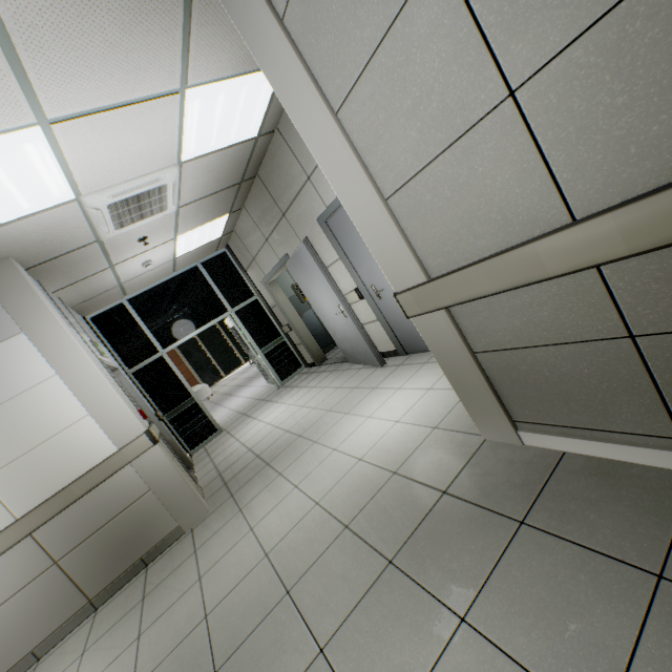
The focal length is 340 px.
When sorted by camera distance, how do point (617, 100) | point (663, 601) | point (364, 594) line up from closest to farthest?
1. point (617, 100)
2. point (663, 601)
3. point (364, 594)

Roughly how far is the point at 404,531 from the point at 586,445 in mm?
1059

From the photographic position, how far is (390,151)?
159cm

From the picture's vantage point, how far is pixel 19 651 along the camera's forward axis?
9.74 ft

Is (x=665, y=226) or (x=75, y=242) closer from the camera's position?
(x=665, y=226)

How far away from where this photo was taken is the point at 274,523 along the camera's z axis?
2.79 m

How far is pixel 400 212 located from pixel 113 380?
4106 mm

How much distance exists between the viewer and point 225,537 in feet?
10.0

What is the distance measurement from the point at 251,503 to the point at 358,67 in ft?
11.6

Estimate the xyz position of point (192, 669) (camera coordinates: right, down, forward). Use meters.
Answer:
(-0.82, 1.91, 1.92)

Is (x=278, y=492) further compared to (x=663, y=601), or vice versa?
(x=278, y=492)

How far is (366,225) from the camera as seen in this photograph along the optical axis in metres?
1.93

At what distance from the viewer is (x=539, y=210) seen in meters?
1.25

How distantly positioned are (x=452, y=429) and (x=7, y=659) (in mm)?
4314

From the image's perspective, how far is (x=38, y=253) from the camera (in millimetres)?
3502

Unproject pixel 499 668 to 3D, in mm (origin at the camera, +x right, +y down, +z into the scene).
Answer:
(564, 1148, 1161)

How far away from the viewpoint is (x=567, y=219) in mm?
1204

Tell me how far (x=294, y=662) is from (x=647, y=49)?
8.57 feet

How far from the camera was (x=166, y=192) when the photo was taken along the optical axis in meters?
3.78

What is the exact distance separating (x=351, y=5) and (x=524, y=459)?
2.32m

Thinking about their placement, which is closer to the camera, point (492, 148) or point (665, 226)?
point (665, 226)

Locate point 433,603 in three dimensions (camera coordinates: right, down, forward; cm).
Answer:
(43, 118, 148)

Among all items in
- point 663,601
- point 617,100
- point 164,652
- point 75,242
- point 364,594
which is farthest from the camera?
point 75,242
